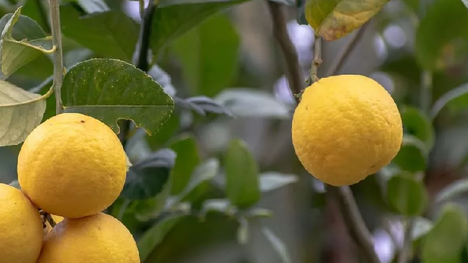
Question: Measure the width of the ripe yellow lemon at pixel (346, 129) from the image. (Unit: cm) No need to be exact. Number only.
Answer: 7

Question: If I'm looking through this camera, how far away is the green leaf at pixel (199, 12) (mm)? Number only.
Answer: 798

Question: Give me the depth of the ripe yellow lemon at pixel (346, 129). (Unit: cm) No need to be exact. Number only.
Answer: 66

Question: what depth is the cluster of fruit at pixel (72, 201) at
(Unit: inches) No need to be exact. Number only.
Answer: 25

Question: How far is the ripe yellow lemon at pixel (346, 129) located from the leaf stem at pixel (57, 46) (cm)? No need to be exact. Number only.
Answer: 18

